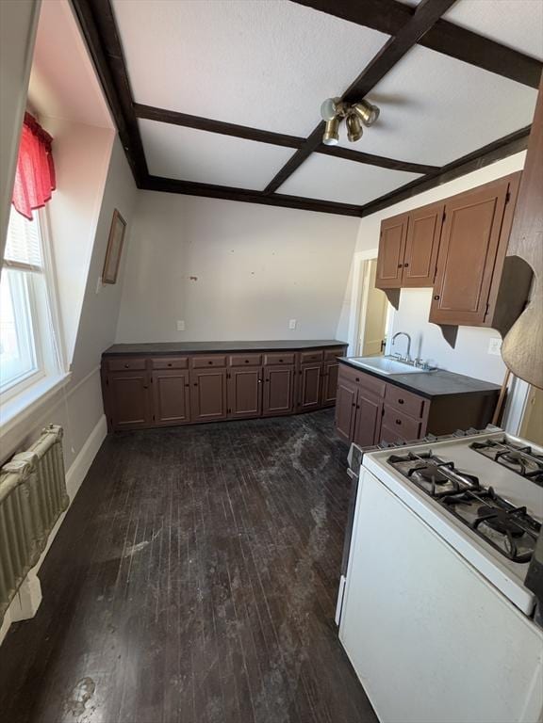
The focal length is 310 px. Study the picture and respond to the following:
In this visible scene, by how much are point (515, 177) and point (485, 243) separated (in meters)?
0.36

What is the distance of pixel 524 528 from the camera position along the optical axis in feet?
2.62

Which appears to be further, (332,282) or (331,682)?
(332,282)

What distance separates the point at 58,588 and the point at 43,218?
196cm

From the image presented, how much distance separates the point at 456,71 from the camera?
4.73 ft

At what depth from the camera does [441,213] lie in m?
2.24

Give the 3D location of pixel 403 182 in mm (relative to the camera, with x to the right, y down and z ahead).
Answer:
(1226, -1663, 2828)

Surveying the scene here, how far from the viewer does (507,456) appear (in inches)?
47.1

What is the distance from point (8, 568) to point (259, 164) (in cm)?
296

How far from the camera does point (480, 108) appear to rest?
5.63 ft

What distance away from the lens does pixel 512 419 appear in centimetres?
211

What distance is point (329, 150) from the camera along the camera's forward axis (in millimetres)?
2250

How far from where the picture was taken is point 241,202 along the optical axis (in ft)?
11.0

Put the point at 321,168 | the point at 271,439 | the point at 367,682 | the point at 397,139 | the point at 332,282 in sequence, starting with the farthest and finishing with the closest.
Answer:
the point at 332,282
the point at 271,439
the point at 321,168
the point at 397,139
the point at 367,682

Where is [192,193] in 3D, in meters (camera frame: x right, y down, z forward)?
(-0.81, -1.74, 3.16)

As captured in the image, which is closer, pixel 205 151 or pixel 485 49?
pixel 485 49

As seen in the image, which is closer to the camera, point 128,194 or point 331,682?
point 331,682

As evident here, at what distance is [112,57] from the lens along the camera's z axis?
1.44 metres

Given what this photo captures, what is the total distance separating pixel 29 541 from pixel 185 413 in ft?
6.59

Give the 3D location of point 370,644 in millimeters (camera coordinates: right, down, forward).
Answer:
(362, 1031, 1112)

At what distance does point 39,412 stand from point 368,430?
92.3 inches

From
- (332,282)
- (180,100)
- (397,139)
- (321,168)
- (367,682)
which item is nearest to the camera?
(367,682)

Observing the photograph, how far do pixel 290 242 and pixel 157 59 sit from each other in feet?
7.63
